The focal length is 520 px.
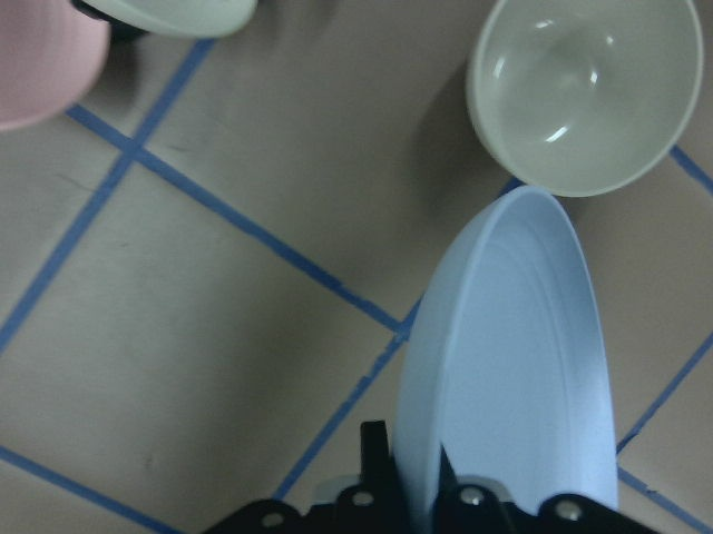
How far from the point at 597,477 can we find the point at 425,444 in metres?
0.166

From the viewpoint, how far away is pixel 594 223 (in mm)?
414

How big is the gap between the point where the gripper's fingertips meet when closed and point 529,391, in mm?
98

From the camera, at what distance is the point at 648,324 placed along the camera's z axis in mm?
444

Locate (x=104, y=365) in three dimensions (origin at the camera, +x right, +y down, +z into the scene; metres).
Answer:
(-0.187, 0.071, 0.378)

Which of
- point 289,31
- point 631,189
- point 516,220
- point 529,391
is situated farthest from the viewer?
point 631,189

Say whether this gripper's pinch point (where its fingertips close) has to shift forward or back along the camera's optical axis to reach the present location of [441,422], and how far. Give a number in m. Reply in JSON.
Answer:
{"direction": "back", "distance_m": 0.032}

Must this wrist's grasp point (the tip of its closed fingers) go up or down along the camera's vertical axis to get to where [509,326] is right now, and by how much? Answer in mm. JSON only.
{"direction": "up", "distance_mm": 33}

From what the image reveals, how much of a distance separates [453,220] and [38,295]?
11.93 inches

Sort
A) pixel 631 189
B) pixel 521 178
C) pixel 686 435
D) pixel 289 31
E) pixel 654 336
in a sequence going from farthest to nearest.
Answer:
pixel 686 435
pixel 654 336
pixel 631 189
pixel 289 31
pixel 521 178

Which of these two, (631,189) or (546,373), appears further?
(631,189)

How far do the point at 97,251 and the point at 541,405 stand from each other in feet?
0.989

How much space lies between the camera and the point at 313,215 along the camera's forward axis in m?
0.377

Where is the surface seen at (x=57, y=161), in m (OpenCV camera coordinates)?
(-0.200, -0.071, 0.341)

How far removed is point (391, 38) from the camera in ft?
1.170

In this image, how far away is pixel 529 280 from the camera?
0.225 meters

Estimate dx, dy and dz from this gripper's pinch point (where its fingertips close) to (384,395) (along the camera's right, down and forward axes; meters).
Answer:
(0.008, 0.046, 0.260)

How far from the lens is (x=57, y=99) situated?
0.274m

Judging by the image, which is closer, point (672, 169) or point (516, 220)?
point (516, 220)

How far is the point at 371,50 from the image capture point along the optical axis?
356 mm

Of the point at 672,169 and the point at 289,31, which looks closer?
the point at 289,31

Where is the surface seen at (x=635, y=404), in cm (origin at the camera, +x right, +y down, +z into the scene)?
(24.7, 12.1, 46.1)

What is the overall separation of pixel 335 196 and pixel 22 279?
0.735 ft

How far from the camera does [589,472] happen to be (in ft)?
0.806

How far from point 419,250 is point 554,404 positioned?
0.177m

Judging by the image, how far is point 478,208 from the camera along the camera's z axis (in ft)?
1.298

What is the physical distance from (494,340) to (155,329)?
0.261 m
